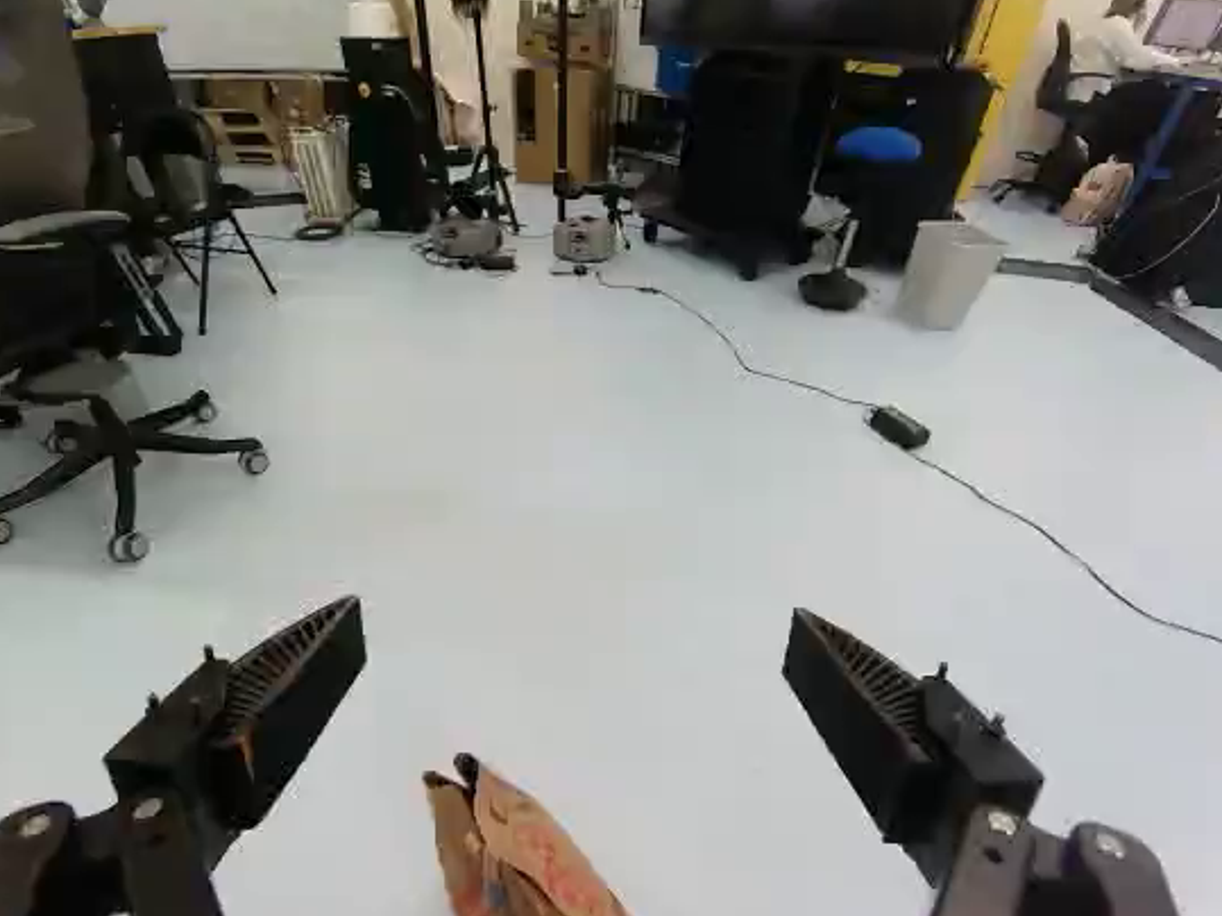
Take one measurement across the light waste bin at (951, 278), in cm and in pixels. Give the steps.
Actual size ≈ 32.6 cm
Endpoints: (910, 258), (979, 293)
Size in pixels = √((979 - 910)² + (293 - 258)²) = 77 px
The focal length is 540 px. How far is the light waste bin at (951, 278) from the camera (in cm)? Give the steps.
Depth = focal length × actual size / size in pixels = 540 × 32.6 / 77 = 228.6 cm
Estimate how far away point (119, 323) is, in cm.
117.6
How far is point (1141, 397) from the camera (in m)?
2.053
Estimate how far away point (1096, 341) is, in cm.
245.0
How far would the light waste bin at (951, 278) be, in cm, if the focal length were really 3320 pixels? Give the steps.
Depth = focal length × actual size / size in pixels = 3320 × 32.6 / 77 = 1405.6 cm
